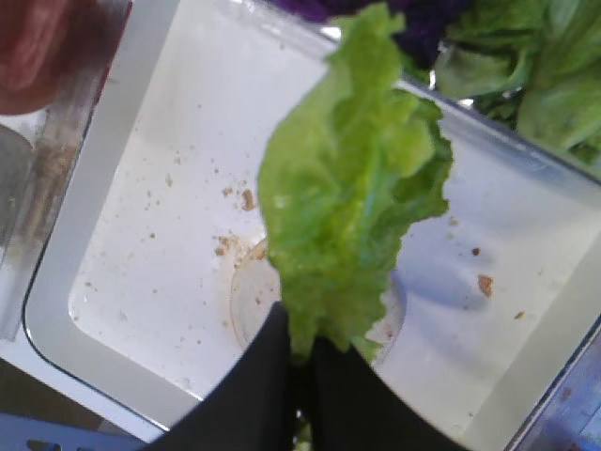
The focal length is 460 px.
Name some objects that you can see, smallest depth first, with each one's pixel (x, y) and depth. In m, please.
- brown crumb: [485, 282]; 0.229 m
- brown crumb: [248, 205]; 0.247 m
- brown crumb: [224, 241]; 0.253 m
- clear plastic container: [40, 148]; 0.266 m
- white tray: [130, 296]; 0.270 m

